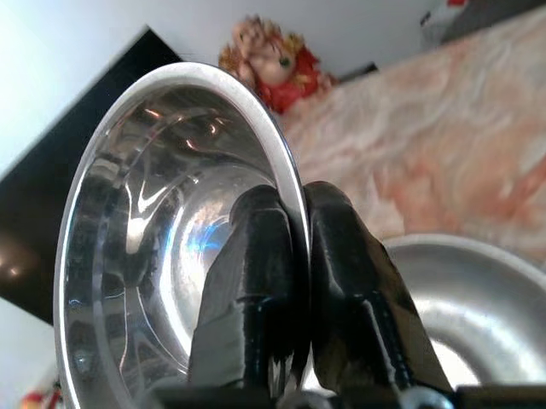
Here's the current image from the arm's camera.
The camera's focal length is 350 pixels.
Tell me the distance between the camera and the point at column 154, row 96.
About 12.3 cm.
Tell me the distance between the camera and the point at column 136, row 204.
About 16.2 cm.
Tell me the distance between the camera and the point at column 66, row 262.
About 15.5 cm.
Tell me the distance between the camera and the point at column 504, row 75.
About 32.7 cm.
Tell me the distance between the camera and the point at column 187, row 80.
About 10.4 cm.
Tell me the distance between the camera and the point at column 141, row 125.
About 14.0 cm.
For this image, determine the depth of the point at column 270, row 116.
About 8.1 cm.
